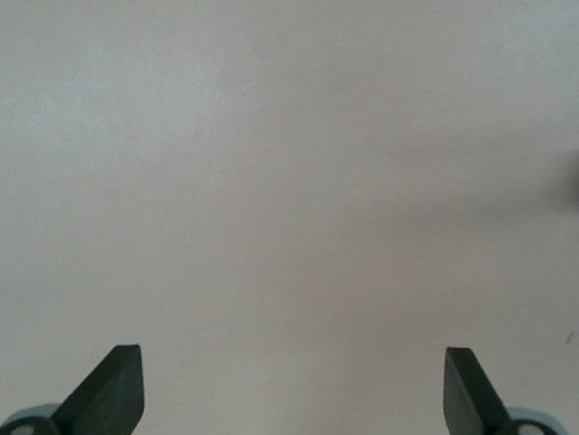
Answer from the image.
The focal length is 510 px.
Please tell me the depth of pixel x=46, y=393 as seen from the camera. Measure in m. 0.686 m.
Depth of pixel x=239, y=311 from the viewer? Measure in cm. 65.1 cm.
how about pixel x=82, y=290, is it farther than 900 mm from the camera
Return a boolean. False
